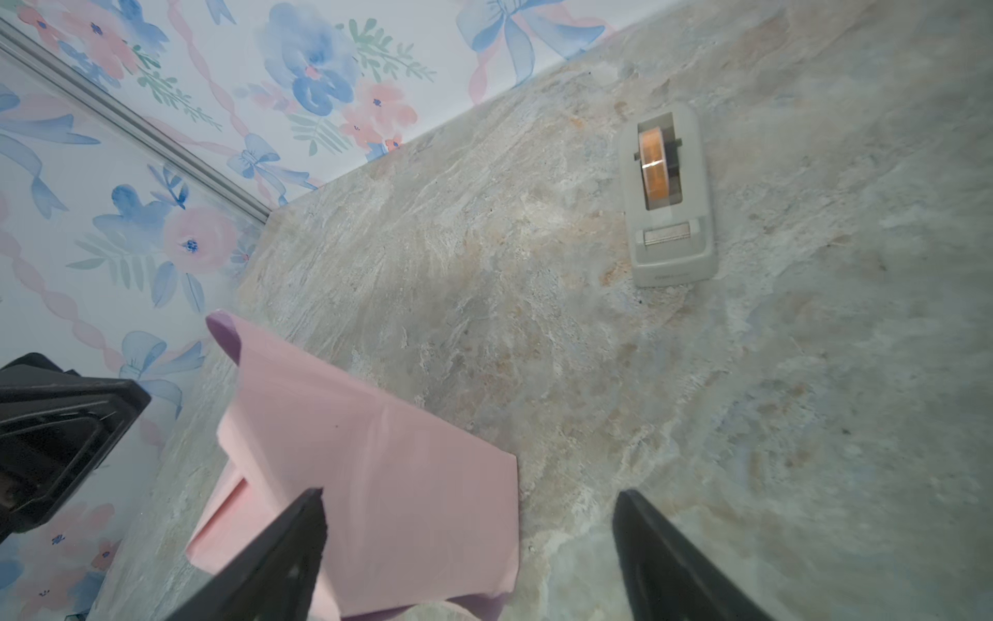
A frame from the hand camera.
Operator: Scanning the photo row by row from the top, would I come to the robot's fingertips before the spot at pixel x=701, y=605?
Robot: yes
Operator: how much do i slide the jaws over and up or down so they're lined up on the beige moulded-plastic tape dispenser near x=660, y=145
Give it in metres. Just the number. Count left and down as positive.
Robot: (-0.130, -0.075)
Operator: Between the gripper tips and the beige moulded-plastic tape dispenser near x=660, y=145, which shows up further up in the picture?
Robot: the beige moulded-plastic tape dispenser near x=660, y=145
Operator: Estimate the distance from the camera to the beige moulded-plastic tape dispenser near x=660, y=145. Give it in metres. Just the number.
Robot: 0.232
